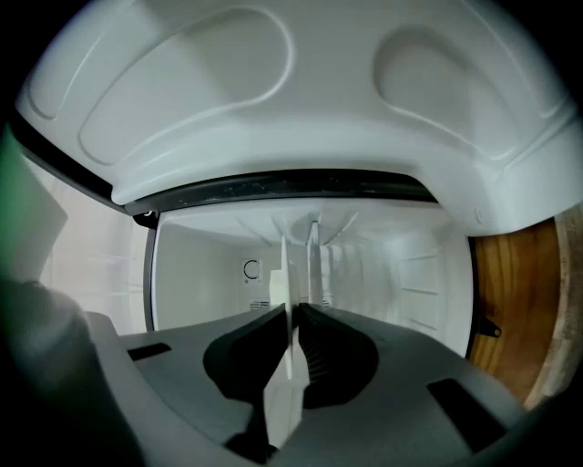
How much is the distance from the surface at column 257, row 224 to the surface at column 193, row 227?
Answer: About 3.5 inches.
Which is nearer to the camera, would you say: the surface at column 209, row 209 or the surface at column 193, row 227?
Answer: The surface at column 209, row 209.
Which is nearest the camera out of the surface at column 257, row 224 and the surface at column 270, row 212?
Answer: The surface at column 270, row 212.
Can you measure the surface at column 270, row 212 to the surface at column 383, row 229?
Answer: About 6.9 inches.
Which is more close to camera, the surface at column 230, row 202 or the surface at column 383, row 229?
Answer: The surface at column 230, row 202.
Tell me the distance between the camera and the surface at column 308, row 221.
Answer: About 6.5 inches.
